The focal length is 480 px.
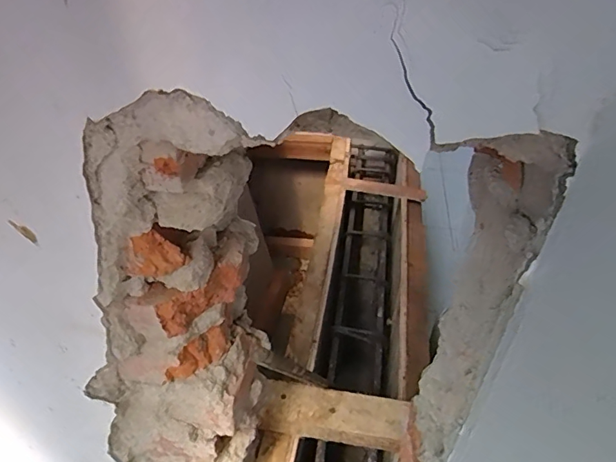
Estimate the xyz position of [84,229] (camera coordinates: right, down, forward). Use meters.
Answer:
(-0.129, -0.001, 0.279)

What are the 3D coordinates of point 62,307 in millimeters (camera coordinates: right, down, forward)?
(-166, 52, 328)

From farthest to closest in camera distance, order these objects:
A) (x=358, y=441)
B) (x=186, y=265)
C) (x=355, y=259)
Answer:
(x=355, y=259), (x=358, y=441), (x=186, y=265)

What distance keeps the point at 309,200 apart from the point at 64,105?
3.980ft

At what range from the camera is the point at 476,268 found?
36.4 cm

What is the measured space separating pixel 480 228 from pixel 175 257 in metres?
0.226

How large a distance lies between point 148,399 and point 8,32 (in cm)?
31.6

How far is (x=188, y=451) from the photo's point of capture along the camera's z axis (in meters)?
0.472

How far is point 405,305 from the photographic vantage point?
2.698ft

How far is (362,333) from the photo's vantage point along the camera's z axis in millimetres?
868

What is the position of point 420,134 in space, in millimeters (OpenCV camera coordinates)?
(46, -39, 194)

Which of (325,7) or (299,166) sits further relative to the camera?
(299,166)

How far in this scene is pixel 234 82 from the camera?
0.208 metres

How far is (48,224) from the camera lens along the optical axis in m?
0.282

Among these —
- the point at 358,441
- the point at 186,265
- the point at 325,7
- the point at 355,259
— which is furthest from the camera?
the point at 355,259

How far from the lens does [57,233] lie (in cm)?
28.5

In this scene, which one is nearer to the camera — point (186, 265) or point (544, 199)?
point (544, 199)

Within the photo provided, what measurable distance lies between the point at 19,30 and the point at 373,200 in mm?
1043

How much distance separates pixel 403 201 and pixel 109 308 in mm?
808

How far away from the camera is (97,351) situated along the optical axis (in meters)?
0.356

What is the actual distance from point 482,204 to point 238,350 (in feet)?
0.817

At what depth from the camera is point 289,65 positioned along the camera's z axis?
198 millimetres

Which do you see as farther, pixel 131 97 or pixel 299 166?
pixel 299 166
